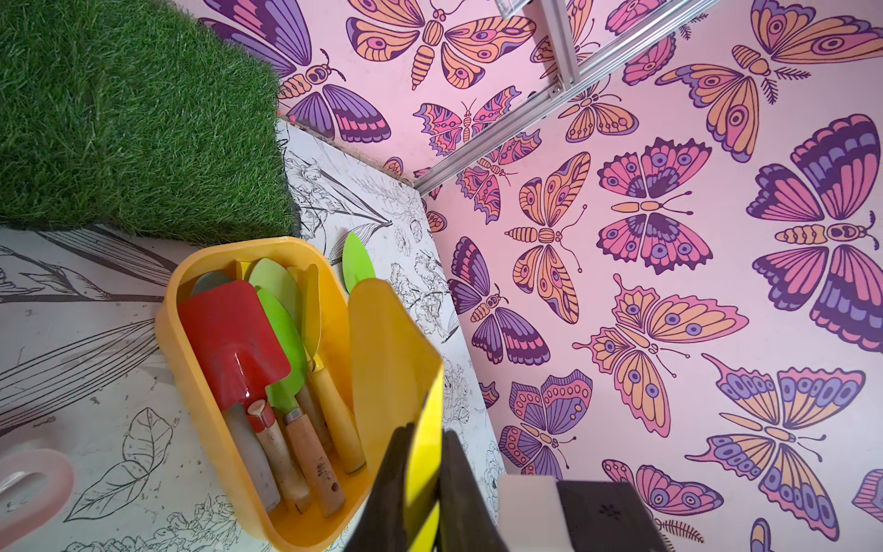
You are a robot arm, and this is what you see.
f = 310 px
Question: How far forward must the end effector still travel before its fingertips draw level with the box at pixel (x=209, y=267)? A rough figure will do.
Answer: Looks like 18 centimetres.

Question: sideways offset the red shovel at pixel (x=229, y=335) vs gripper
A rough figure will do.
Answer: 16 centimetres to the left, approximately.

Question: How much further along its pointing direction must the tool tip go to reach the level of the red shovel at pixel (x=229, y=335)? A rough figure will do.
Answer: 14 centimetres along the approach axis.

Question: The box at pixel (x=209, y=267) sits on which side of the fingers, left or right?
Answer: Left, as far as I can tell.

